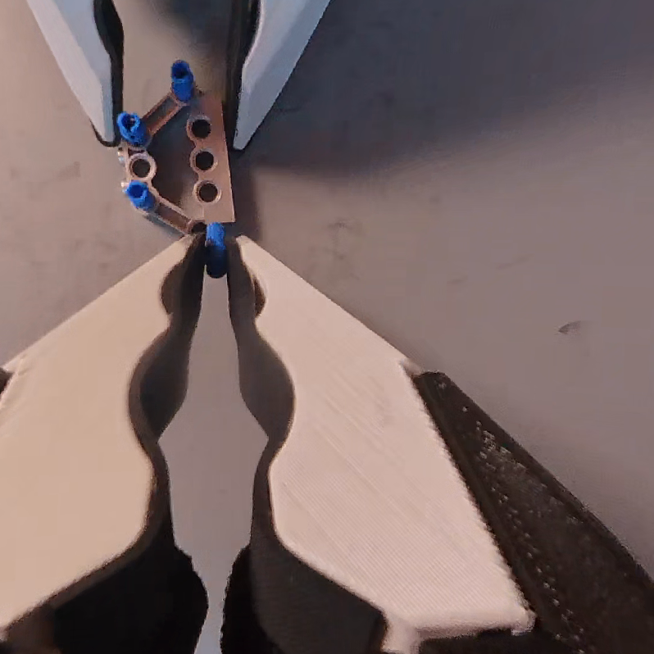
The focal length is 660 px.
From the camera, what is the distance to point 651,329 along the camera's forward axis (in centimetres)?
19.4

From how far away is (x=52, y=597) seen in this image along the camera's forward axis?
0.205 ft

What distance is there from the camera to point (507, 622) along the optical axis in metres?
0.069

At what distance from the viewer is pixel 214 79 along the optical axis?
169 mm

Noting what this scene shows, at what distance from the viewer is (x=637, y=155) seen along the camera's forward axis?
18.9 centimetres

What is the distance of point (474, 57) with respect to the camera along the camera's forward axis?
18.0 centimetres

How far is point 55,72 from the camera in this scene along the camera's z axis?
0.532 feet

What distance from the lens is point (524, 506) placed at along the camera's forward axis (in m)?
0.081
